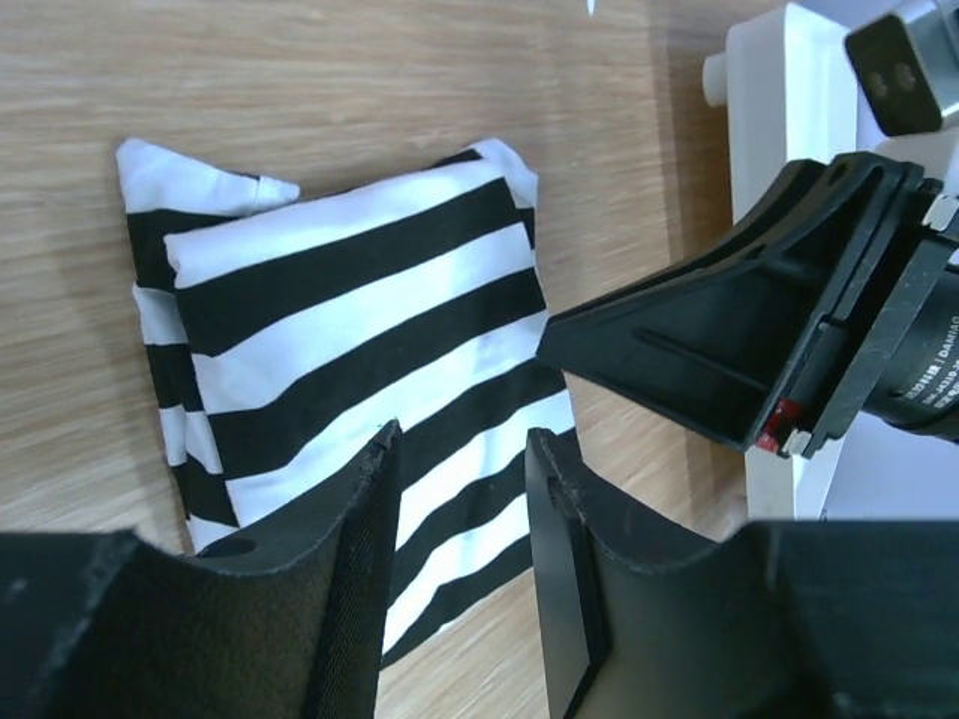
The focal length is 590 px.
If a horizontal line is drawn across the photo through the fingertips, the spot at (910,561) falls below it.
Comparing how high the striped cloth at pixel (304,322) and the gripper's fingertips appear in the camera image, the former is higher.
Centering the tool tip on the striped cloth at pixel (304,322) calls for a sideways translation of 5.2cm to the left.
